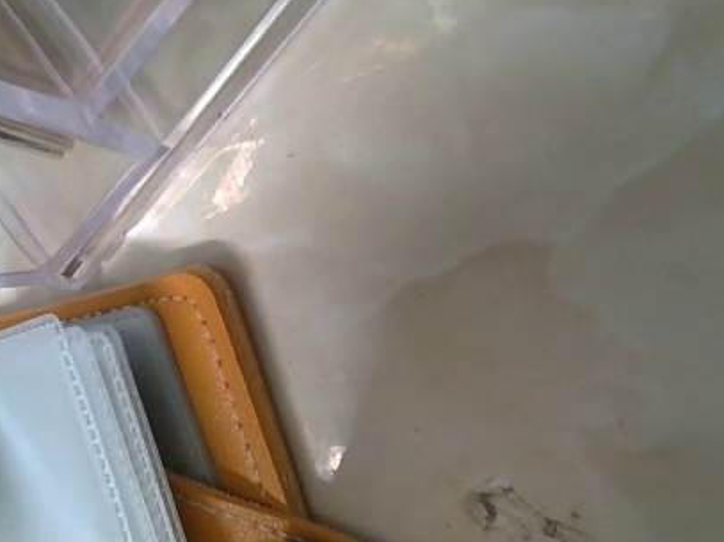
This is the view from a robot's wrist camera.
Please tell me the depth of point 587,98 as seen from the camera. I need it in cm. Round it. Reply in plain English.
The depth of point 587,98 is 7 centimeters.
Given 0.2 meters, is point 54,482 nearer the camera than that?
yep
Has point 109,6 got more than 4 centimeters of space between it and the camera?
yep
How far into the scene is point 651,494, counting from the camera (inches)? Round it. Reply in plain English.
Point 651,494 appears at a camera distance of 3 inches.
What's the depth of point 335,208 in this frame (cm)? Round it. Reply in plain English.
Looking through the camera, point 335,208 is about 8 centimeters away.
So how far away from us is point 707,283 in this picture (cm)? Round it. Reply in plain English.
The camera sees point 707,283 at a depth of 7 centimeters.
